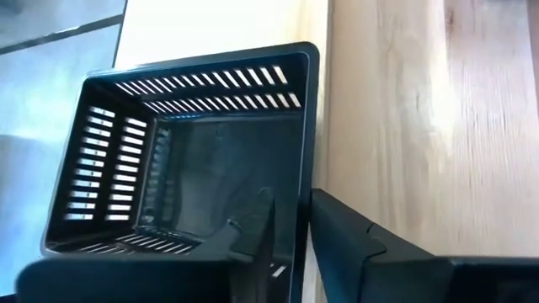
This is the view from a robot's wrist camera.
- Straight-line from the fingertips, is the light plank at (218,30) further than 40 cm away?
A. No B. Yes
- A
- Where the light plank at (218,30) currently is, that's where the black basket at (186,160) should go; what's the move in the camera's left/right, up/down and forward/back directions?
A. right: 1.9 cm, down: 11.3 cm and forward: 2.9 cm B. right: 1.9 cm, up: 11.3 cm and forward: 2.9 cm
- B
